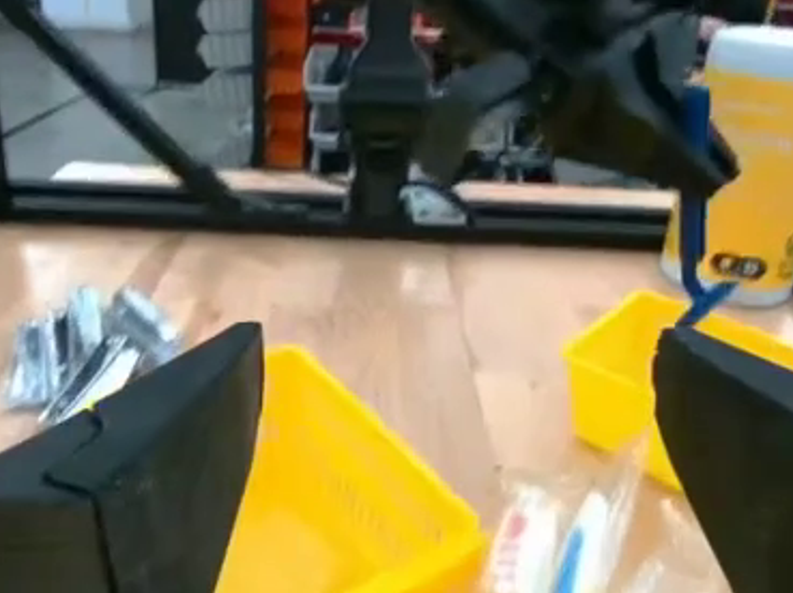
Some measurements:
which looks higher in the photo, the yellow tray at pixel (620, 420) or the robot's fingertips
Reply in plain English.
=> In the photo, the robot's fingertips appear higher than the yellow tray at pixel (620, 420).
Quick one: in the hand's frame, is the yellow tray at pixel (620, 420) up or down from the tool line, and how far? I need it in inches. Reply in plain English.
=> The TCP, moving up or down in the gripper's frame to center on the yellow tray at pixel (620, 420), needs to go 7 inches down.
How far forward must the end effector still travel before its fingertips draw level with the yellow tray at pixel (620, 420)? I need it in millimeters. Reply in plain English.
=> Along where the gripper points, the separation between its tips and the yellow tray at pixel (620, 420) is 219 millimeters.
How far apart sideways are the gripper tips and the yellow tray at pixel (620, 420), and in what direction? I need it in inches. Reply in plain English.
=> Measured sideways from the fingers, the position of the yellow tray at pixel (620, 420) is 5 inches right.
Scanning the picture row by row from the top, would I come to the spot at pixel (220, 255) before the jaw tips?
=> Yes.
